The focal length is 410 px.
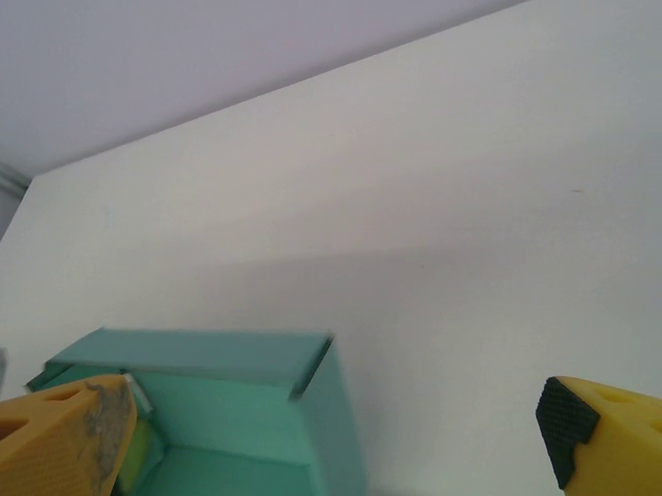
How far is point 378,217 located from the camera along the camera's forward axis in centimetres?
35.4

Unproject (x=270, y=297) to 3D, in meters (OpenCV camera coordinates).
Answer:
(-0.056, 0.044, 0.363)

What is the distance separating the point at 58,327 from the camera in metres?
0.475

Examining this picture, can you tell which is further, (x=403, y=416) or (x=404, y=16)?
(x=404, y=16)

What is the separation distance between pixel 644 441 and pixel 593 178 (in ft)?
0.911

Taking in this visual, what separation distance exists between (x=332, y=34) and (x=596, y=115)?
0.281 metres

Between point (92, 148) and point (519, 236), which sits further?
point (92, 148)

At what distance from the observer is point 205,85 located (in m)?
0.527

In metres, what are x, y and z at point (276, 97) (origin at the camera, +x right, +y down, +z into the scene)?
(-0.072, -0.190, 0.509)

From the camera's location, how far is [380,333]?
0.303 meters

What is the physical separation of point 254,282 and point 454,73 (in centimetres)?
28.2

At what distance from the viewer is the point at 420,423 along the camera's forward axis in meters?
0.262

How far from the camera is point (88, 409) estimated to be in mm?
79

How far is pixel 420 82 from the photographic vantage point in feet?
1.353

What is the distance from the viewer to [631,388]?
0.737 feet

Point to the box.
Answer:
(228, 413)

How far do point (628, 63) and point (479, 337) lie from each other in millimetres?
255
